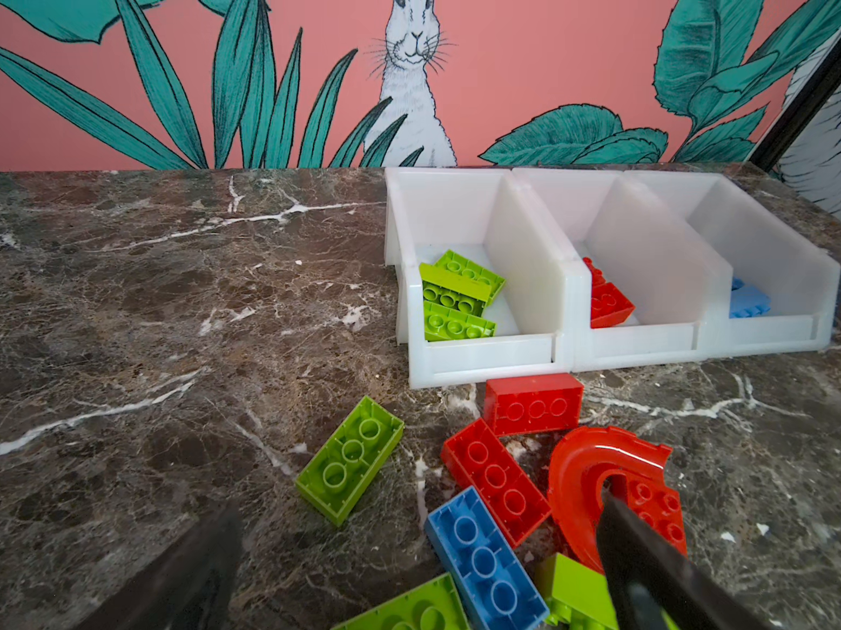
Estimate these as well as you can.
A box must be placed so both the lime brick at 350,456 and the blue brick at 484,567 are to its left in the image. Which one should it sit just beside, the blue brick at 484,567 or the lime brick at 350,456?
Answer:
the blue brick
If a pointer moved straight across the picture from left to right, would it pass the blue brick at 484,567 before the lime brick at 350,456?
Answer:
no
